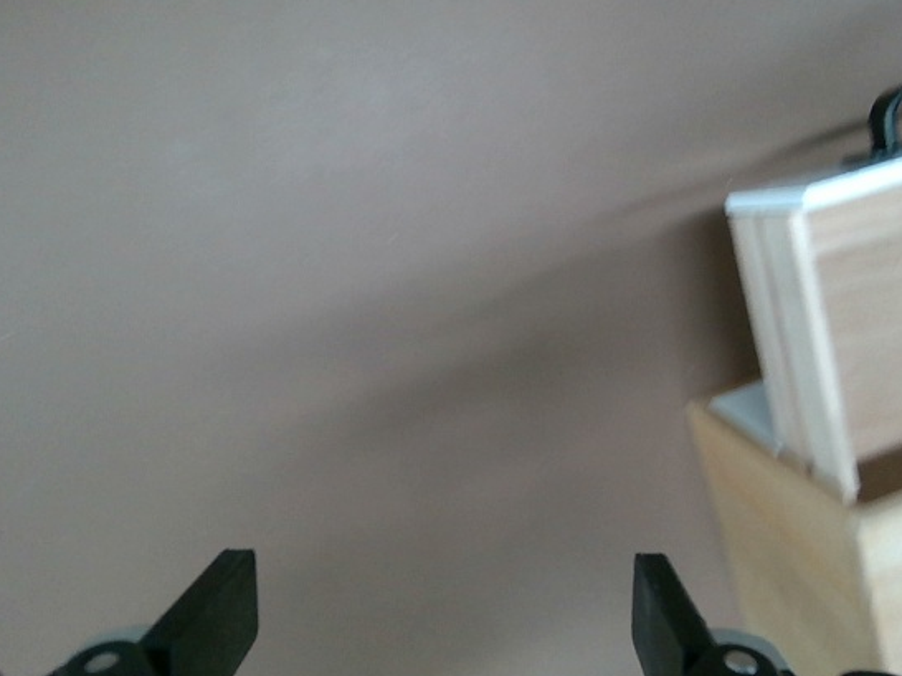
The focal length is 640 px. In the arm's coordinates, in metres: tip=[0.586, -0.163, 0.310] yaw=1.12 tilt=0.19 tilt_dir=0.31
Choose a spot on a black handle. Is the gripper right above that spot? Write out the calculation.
Black handle: at (884, 111)
Spot straight below the gripper: (417, 315)
Error right in the picture ≈ 0.314 m
Error up in the picture ≈ 0.138 m
Picture right, in the arm's axes = (cos(yaw), sin(yaw)) = (cos(1.12), sin(1.12)) = (0.436, 0.900)
Picture up, in the arm's axes = (-sin(yaw), cos(yaw)) = (-0.900, 0.436)
Move = error right × picture right + error up × picture up = 0.314 × (0.436, 0.900) + 0.138 × (-0.900, 0.436) = (0.013, 0.343) m
Goal = tip + move = (0.586, -0.163) + (0.013, 0.343) = (0.599, 0.180) m
Distance to move = √(0.013² + 0.343²) = 0.343 m
Lined up (within 0.02 m)? 0.343 ≥ 0.02, so no
